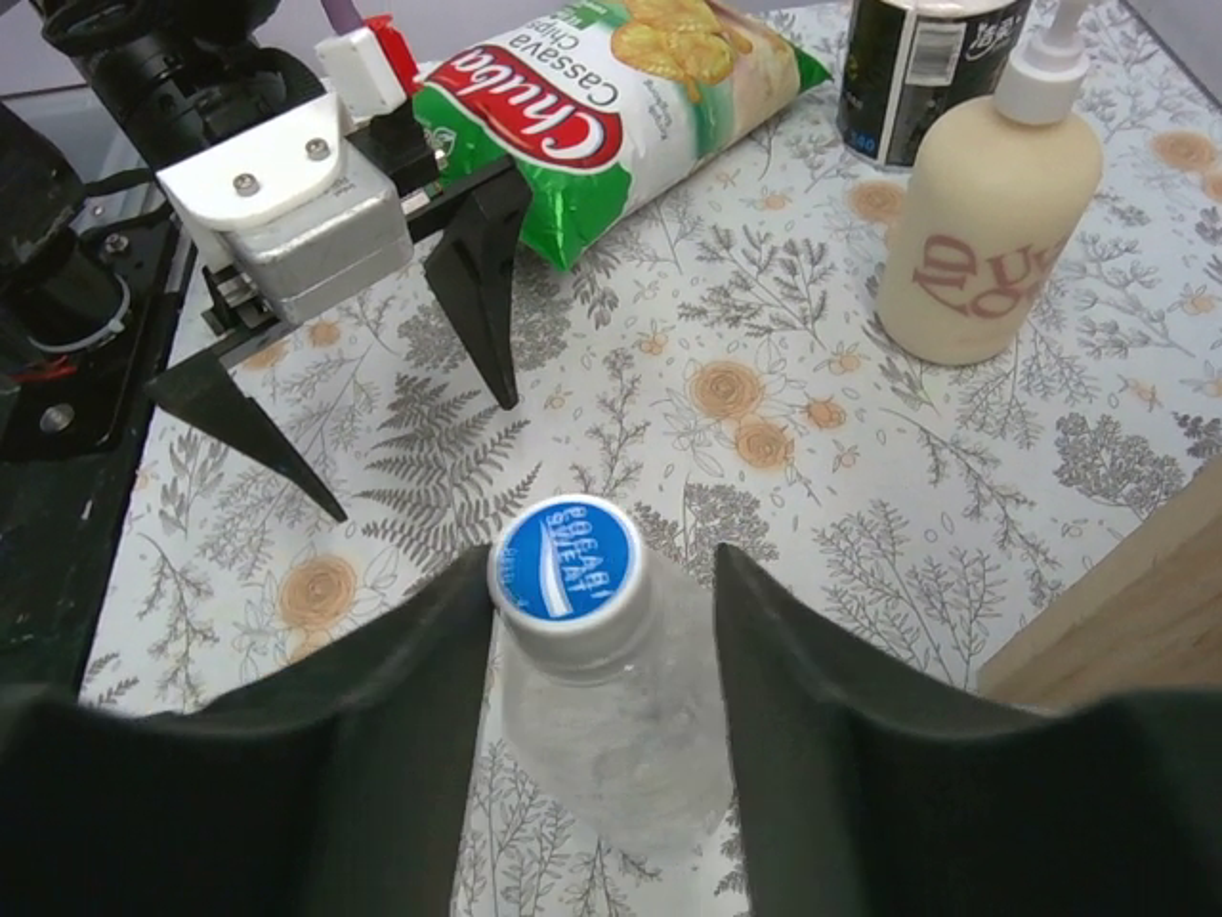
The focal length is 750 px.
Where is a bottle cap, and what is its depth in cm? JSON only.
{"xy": [566, 564], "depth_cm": 13.1}
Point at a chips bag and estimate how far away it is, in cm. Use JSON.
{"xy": [608, 96], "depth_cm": 43.2}
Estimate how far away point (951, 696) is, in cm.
7.7
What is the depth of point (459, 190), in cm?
25.2
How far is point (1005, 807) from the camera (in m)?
0.04
